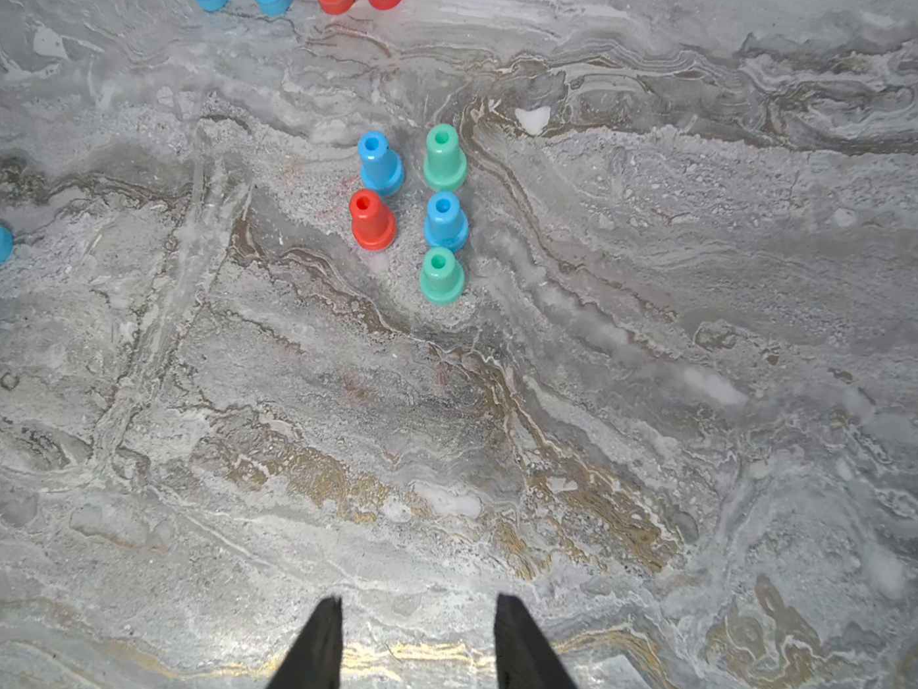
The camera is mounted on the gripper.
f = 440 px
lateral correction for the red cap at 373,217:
left
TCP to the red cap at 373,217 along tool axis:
19.0 cm
